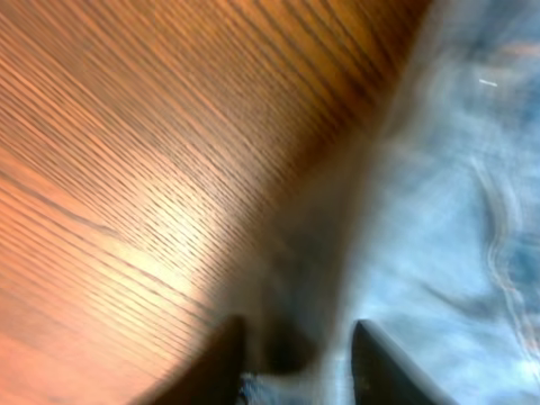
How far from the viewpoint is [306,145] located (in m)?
0.17

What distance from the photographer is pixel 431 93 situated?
0.15 meters

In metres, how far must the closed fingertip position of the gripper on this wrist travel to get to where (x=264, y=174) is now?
0.10

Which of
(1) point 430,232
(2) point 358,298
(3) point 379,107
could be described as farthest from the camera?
(2) point 358,298

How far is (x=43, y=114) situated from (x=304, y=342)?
188 millimetres

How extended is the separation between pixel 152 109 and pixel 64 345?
0.18m

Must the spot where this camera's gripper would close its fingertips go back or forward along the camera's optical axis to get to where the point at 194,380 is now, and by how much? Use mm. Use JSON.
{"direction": "back", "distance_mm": 33}

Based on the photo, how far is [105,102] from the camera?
0.571 ft

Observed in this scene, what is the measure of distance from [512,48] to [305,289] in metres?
0.16

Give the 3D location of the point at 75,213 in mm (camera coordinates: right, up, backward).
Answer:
(-103, -6, -204)

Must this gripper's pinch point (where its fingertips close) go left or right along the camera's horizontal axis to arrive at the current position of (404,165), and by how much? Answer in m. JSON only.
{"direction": "right", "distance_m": 0.058}

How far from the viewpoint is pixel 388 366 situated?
6.8 cm

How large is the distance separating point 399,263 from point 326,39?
0.401ft

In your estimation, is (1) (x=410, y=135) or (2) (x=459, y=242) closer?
(1) (x=410, y=135)

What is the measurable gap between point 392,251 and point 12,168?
201 millimetres

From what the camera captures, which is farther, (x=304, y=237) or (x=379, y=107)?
(x=304, y=237)

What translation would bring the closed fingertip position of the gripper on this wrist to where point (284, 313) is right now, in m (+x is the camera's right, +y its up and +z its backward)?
(0.002, -0.033, -0.127)

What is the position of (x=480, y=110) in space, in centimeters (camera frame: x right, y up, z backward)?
(9.5, 4.1, -15.6)

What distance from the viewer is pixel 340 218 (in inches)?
7.42

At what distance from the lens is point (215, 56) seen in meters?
0.16

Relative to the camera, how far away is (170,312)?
0.764 feet

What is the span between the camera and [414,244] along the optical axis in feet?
0.63

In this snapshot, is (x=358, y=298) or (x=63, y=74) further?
(x=358, y=298)

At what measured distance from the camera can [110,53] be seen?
0.16 metres

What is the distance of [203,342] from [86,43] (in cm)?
18.2

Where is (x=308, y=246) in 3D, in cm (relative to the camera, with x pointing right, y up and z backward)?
(2.2, -2.4, -19.9)

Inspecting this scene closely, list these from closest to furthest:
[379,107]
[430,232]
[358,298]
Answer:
[379,107]
[430,232]
[358,298]
